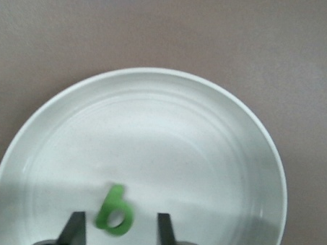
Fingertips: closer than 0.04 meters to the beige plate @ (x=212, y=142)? No.
